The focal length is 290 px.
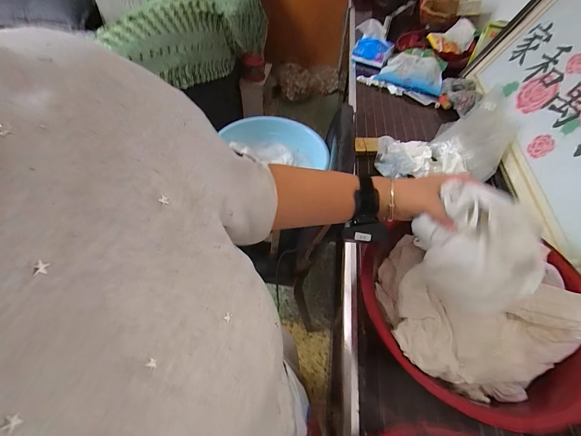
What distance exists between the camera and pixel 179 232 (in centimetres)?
18.1

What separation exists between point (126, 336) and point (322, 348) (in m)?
1.33

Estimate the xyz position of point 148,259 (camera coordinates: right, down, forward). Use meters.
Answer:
(-0.084, 0.025, 0.169)

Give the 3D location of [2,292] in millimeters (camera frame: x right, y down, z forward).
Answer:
(-124, 32, 123)

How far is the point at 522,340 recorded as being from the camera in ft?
1.45

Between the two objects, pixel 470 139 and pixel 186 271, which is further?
pixel 470 139

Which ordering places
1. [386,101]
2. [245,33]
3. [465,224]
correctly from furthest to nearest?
[245,33], [386,101], [465,224]

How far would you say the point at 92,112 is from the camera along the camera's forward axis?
15.6cm

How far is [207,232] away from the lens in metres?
0.19

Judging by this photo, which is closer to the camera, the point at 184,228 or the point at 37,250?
the point at 37,250

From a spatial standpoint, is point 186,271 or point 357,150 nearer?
point 186,271

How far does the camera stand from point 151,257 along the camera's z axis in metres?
0.17

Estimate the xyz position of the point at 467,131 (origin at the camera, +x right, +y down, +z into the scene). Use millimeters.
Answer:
(485, -237, 781)

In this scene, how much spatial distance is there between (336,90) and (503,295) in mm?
2694

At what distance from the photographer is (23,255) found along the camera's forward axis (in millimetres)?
129

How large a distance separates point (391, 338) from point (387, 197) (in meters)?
0.21

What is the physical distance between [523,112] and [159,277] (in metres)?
0.97

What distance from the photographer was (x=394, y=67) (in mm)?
1059

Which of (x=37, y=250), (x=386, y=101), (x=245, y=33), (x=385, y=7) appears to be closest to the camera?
(x=37, y=250)

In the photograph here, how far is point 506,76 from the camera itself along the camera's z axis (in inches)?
33.53

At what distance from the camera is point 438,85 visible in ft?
3.35

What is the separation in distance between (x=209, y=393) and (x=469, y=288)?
0.34m
